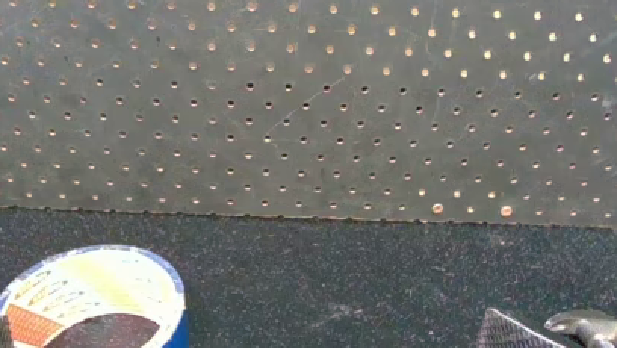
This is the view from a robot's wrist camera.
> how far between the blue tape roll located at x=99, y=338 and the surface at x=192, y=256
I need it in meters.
0.084
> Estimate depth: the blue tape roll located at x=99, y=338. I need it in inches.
10.7
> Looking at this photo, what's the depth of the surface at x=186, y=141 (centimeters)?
34.8
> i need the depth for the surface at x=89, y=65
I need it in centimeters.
31.8
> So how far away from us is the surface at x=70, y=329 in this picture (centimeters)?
27.4
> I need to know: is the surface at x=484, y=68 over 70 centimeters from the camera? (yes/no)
No
